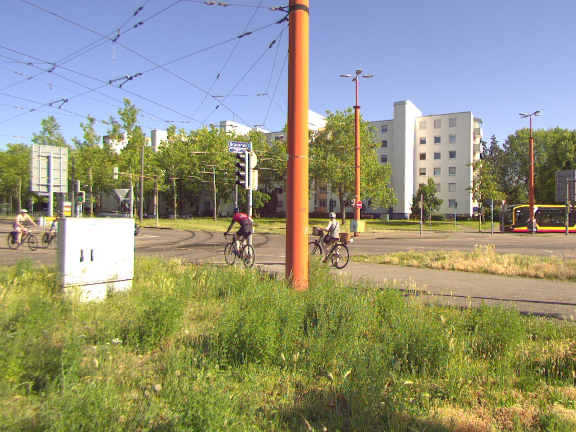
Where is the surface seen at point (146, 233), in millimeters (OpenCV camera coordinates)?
(-10551, 1252, 30865)

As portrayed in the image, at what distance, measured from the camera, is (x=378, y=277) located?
365 inches

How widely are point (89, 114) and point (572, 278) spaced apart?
182 ft

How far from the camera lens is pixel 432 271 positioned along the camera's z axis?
10.2 m

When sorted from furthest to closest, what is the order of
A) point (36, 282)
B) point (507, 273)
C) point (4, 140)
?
point (4, 140), point (507, 273), point (36, 282)

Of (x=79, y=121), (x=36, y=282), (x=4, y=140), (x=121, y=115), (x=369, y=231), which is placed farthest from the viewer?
(x=4, y=140)

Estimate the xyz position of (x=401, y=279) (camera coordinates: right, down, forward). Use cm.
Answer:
(263, 142, 898)

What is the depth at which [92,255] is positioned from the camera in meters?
7.07

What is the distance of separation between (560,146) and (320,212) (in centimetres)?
4724

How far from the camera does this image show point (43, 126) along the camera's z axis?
58.1 meters

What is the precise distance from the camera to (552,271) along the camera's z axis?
980cm

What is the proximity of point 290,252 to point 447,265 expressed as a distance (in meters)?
6.02

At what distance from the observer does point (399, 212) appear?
6930 cm

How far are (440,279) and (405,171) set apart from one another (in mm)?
63116

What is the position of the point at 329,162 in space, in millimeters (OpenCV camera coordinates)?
(5730, -6866, 53117)

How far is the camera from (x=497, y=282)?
8.65 m

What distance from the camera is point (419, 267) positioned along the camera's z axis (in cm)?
1117

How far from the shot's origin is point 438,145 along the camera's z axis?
2743 inches

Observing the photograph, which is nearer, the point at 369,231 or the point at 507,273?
the point at 507,273

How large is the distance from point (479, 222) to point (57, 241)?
56.8 meters

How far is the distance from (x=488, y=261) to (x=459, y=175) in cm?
6209

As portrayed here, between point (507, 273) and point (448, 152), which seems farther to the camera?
point (448, 152)

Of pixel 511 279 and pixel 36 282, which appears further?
pixel 511 279
